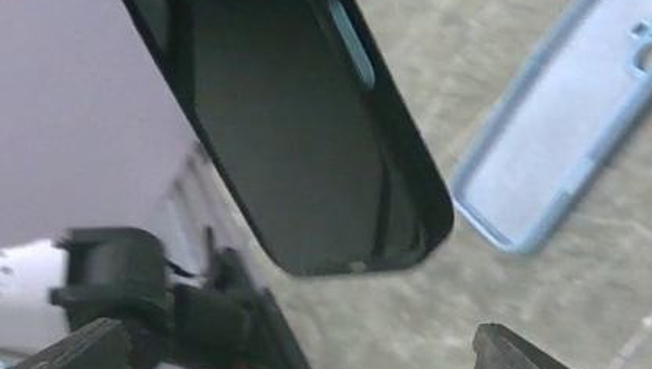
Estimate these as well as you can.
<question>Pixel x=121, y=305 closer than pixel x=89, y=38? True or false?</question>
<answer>True.</answer>
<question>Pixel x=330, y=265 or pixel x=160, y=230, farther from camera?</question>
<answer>Pixel x=160, y=230.</answer>
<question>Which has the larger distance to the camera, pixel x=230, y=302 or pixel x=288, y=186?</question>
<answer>Pixel x=230, y=302.</answer>
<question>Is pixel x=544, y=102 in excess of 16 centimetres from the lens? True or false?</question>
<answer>True.</answer>
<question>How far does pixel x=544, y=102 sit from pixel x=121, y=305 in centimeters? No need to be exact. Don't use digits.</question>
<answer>Twenty-nine centimetres.</answer>
